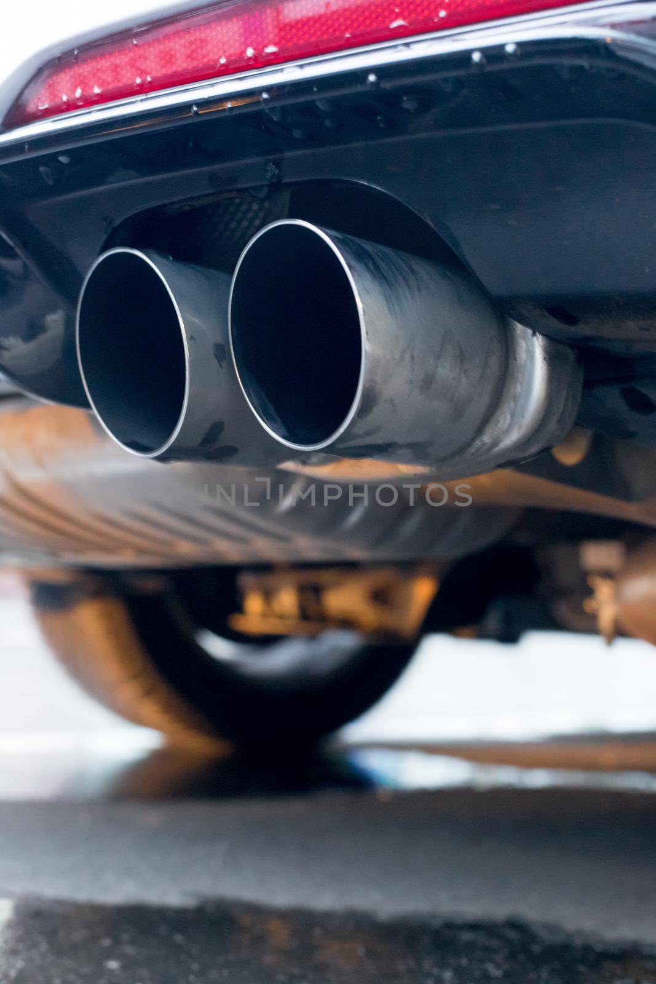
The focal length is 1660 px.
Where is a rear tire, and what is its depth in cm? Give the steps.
Location: (203, 682)
Edge pixels: (43, 632), (374, 703)
Size in pixels = √((374 - 43)² + (703 - 632)²) = 339 px
Real size ≈ 39.4 cm
Distance = focal length × real size / size in pixels = 1660 × 39.4 / 339 = 192.9 cm
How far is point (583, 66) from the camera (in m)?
0.981
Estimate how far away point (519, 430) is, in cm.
112.3
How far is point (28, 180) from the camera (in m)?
1.161
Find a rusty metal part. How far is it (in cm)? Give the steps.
Location: (335, 600)
Edge pixels: (231, 616), (434, 596)
Size in pixels = √((434 - 231)² + (616 - 596)²) = 204 px
Real size ≈ 22.6 cm
Distance = focal length × real size / size in pixels = 1660 × 22.6 / 204 = 183.9 cm
